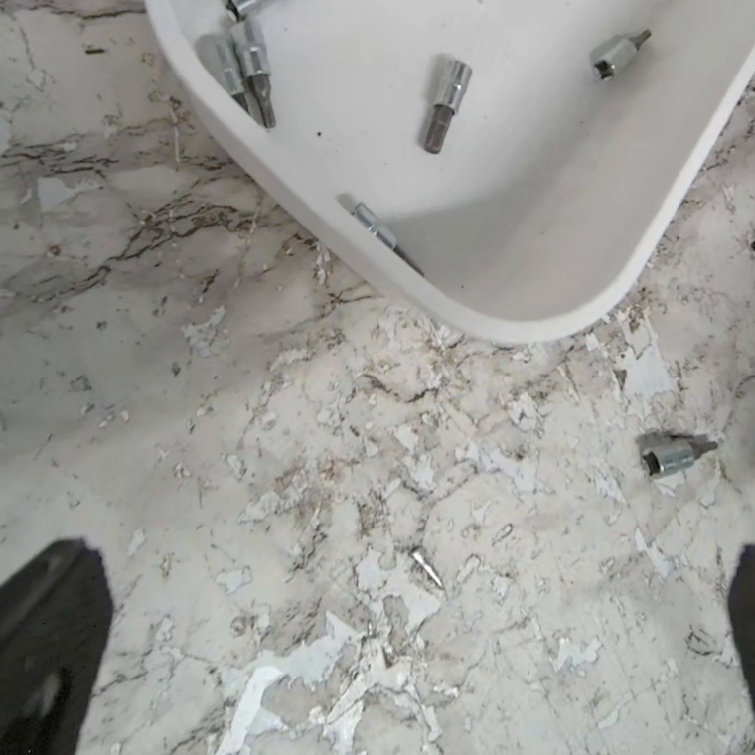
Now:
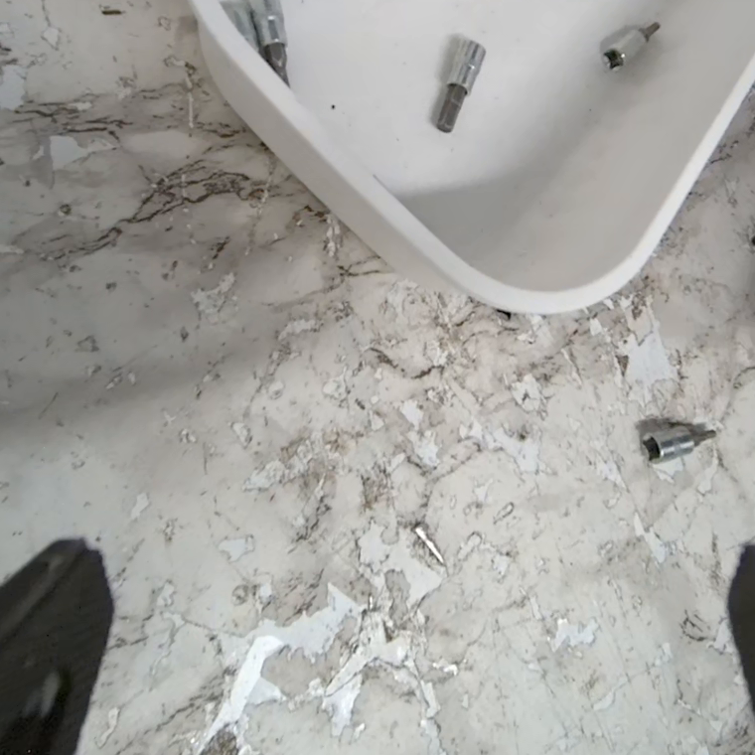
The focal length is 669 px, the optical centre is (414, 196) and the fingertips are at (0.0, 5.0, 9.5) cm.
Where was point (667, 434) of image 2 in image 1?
[667, 449]
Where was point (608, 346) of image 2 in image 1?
[605, 361]
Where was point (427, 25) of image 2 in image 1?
[413, 45]
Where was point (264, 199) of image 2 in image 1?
[253, 230]
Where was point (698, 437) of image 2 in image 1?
[700, 449]
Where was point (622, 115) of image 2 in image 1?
[613, 127]
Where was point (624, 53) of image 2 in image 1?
[614, 63]
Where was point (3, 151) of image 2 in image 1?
out of view
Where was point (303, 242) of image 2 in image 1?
[293, 271]
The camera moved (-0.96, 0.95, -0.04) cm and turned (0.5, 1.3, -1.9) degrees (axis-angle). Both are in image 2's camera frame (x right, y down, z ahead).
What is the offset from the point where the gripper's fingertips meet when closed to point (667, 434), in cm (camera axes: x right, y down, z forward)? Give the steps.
Same point in image 1: (667, 449)
Lens distortion: small, but non-square pixels can throw off triangulation
Estimated depth ≈ 25.1 cm
Right of the camera ≈ 9.5 cm
Down from the camera ≈ 8.4 cm
Offset = (right, down, depth) − fingertips = (9.5, 8.4, 25.1) − (0.0, 5.0, 9.5) = (9.5, 3.4, 15.6) cm
Would closing now pinch that exact spot? no
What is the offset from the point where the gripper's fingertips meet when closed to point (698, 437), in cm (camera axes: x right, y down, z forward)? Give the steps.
Same point in image 1: (700, 449)
Lens distortion: small
Corrected for the turn = (700, 449) rotated by (-0.5, -1.3, 1.9) degrees = (675, 462)
Disparity in y = 462 − 437 = 25 px
Pixels from centre = 462 − 196 = 266 px
Depth = (focal length × move down − pixels from centre × move ahead) ÷ disparity = (669 × 0.95 − 266 × (-0.04)) ÷ 25 = (635.55 − (-10.64)) ÷ 25 = 646.19 ÷ 25 = 25.8 cm
Right of the camera ≈ 11.0 cm
Down from the camera ≈ 8.7 cm
Offset = (right, down, depth) − fingertips = (11.0, 8.7, 25.8) − (0.0, 5.0, 9.5) = (11.0, 3.7, 16.3) cm
Would closing now pinch that exact spot? no
